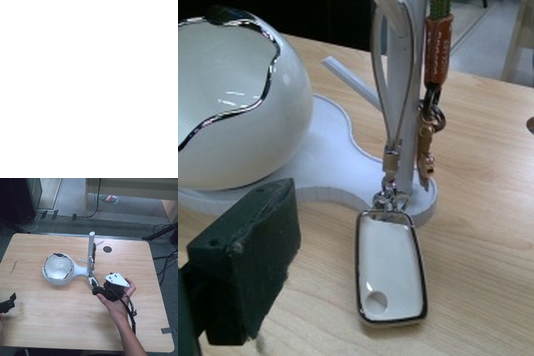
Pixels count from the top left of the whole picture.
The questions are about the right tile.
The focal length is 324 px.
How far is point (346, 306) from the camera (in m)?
0.19
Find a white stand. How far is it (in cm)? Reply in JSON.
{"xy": [333, 174], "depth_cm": 25.8}
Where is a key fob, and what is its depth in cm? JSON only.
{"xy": [390, 270], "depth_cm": 18.8}
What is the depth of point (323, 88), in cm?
38.7
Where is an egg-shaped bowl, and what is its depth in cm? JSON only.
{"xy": [206, 96], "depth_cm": 26.7}
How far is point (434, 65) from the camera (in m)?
0.16
